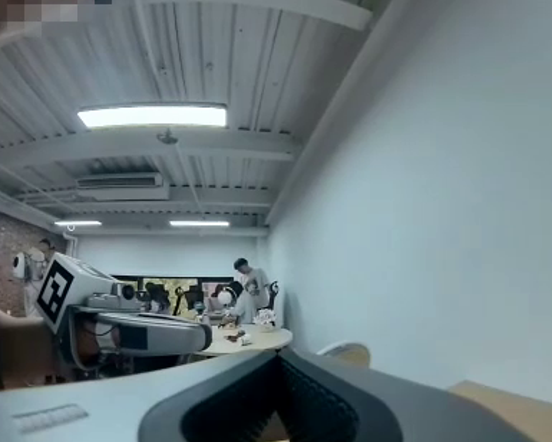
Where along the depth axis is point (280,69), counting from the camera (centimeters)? 166.8 cm
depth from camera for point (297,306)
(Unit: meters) 2.760 m
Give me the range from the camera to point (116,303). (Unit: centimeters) 19.7 cm
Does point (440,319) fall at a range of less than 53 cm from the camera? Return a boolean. false
